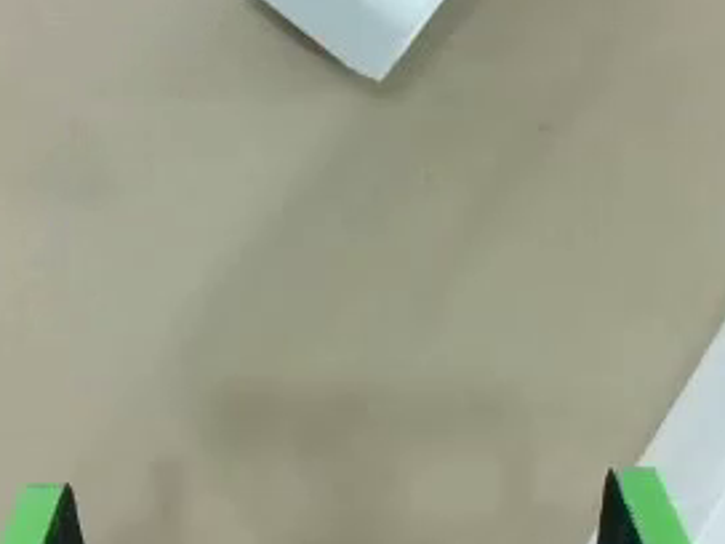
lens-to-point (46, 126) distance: 25.9 cm
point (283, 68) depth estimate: 27.4 cm
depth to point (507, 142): 28.4 cm
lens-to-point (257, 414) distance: 26.3 cm
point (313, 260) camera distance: 27.0 cm
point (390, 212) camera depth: 27.6 cm
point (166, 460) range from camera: 25.8 cm
